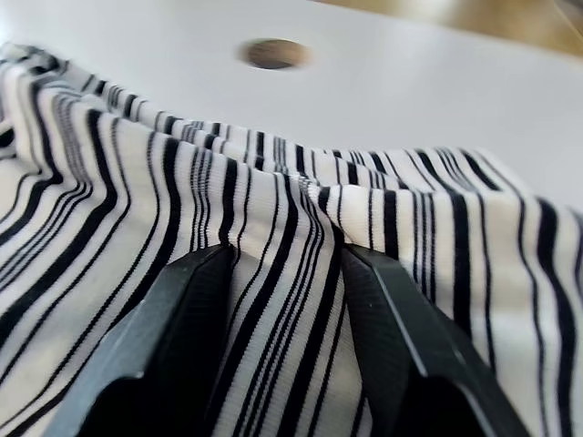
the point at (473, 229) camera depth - 3.5 inches
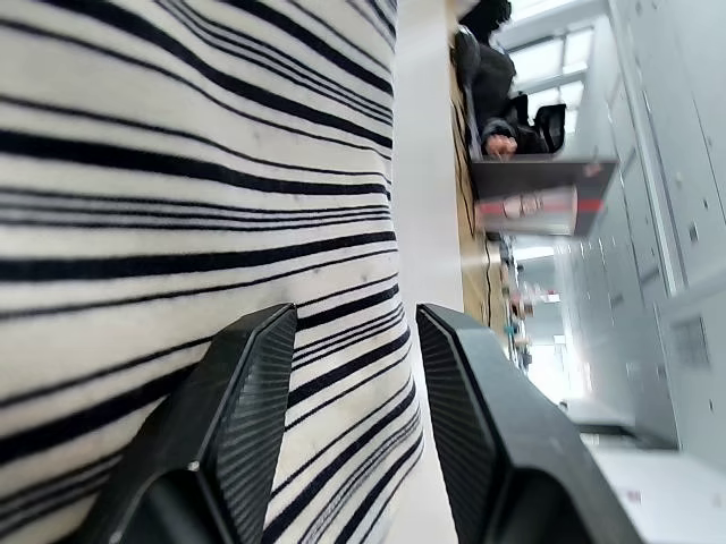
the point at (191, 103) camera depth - 3.4 inches
